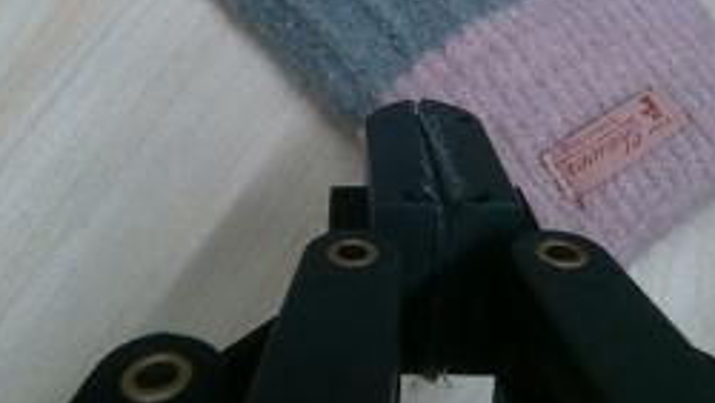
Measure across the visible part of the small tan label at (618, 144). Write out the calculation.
Physical size ~ 1.1 cm
Endpoints: (601, 118), (631, 163)
Apparent size = sqrt((631 - 601)**2 + (163 - 118)**2) = 54 px
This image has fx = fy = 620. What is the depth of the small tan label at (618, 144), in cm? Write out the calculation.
Distance = focal length * physical size / apparent size = 620 * 1.1 / 54 = 12.6 cm
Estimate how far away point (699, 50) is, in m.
0.14
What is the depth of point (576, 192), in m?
0.11
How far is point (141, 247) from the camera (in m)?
0.12
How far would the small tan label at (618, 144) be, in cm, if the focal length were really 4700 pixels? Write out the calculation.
Distance = focal length * physical size / apparent size = 4700 * 1.1 / 54 = 95.7 cm
